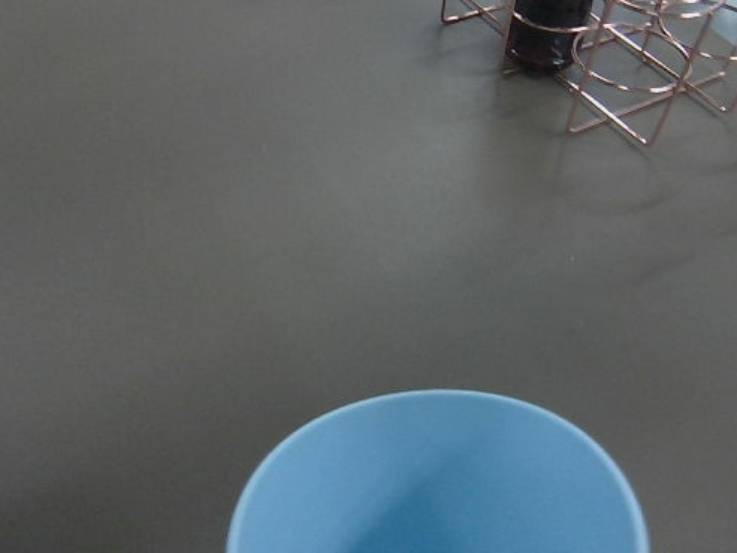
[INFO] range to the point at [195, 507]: 0.34 m.
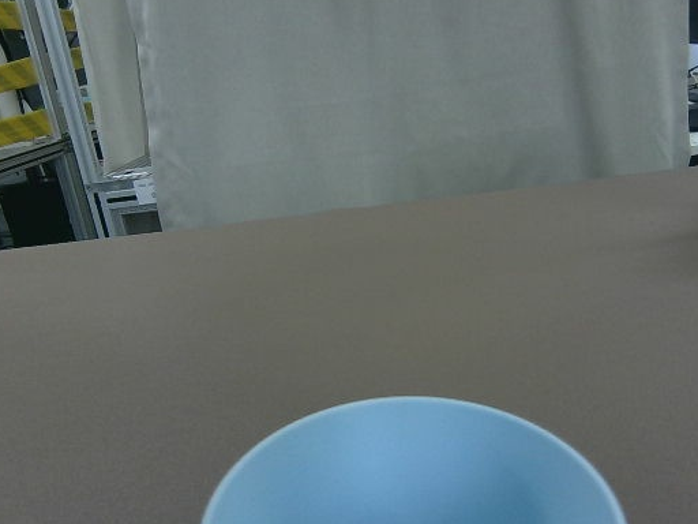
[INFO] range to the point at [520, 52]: 1.17 m.
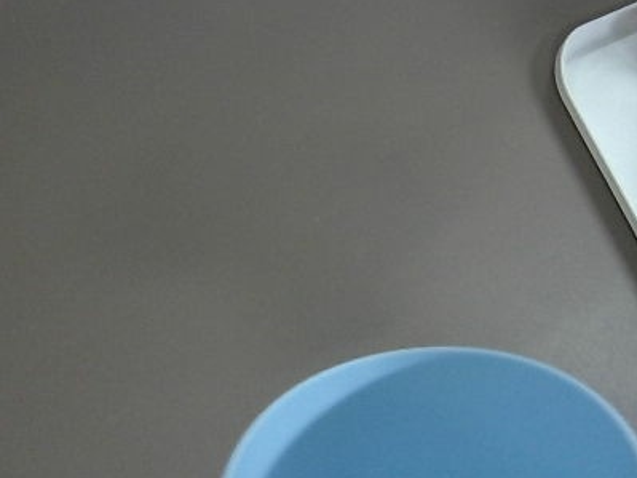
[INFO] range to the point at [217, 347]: 0.33 m.
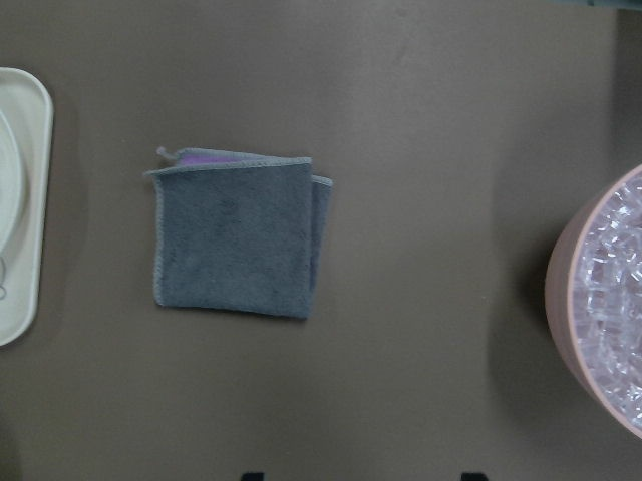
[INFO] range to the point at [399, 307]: 0.38 m.
